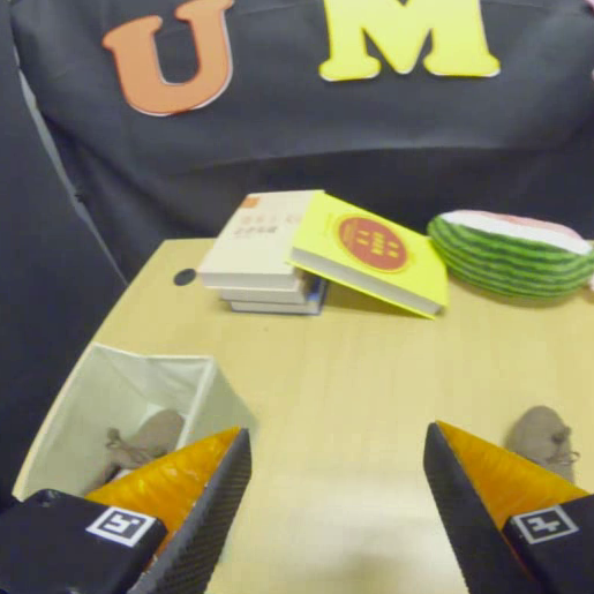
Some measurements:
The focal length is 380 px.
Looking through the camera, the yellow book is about fifty-nine centimetres away.
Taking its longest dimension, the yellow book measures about twenty-six centimetres.
